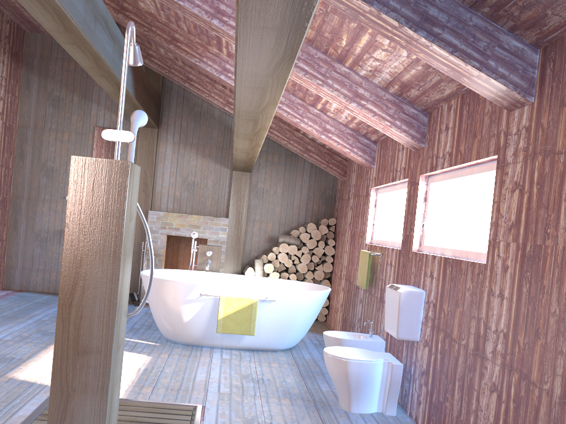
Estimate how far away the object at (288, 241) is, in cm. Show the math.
Endpoints: (278, 238), (301, 242)
Real size: about 32.2 cm
Size in pixels = sqrt((301 - 278)^2 + (242 - 238)^2) = 23 px
Focal length: about 540 px
Depth = focal length * real size / size in pixels = 540 * 32.2 / 23 = 756.0 cm
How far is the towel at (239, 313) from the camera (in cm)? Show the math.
Endpoints: (218, 313), (256, 317)
Real size: about 36.2 cm
Size in pixels = sqrt((256 - 218)^2 + (317 - 313)^2) = 38 px
Depth = focal length * real size / size in pixels = 540 * 36.2 / 38 = 514.4 cm
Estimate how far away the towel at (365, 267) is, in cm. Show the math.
Endpoints: (366, 250), (362, 288)
Real size: about 36.9 cm
Size in pixels = sqrt((366 - 362)^2 + (288 - 250)^2) = 38 px
Depth = focal length * real size / size in pixels = 540 * 36.9 / 38 = 524.4 cm
